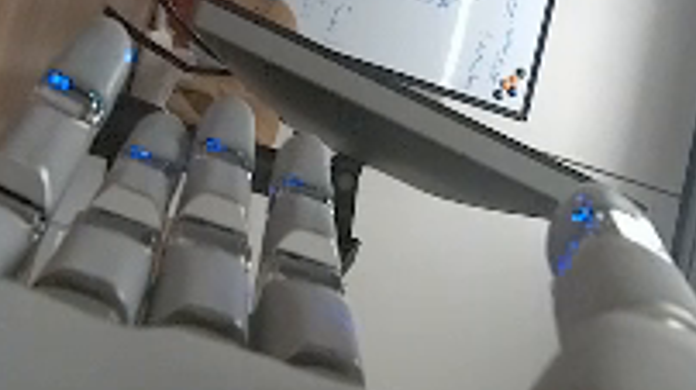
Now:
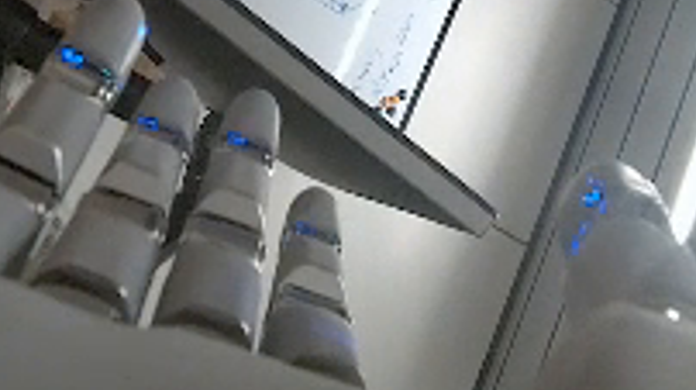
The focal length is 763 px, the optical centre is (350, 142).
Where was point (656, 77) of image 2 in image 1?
out of view
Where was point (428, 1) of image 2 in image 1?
out of view
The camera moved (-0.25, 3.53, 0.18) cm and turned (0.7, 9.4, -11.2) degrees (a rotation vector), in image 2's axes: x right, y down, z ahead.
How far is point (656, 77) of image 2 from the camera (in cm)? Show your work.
Same point in image 1: out of view, so can't triangulate
Depth ≈ 238.3 cm
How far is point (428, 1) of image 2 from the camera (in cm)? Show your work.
Same point in image 1: out of view, so can't triangulate
Depth ≈ 224.2 cm
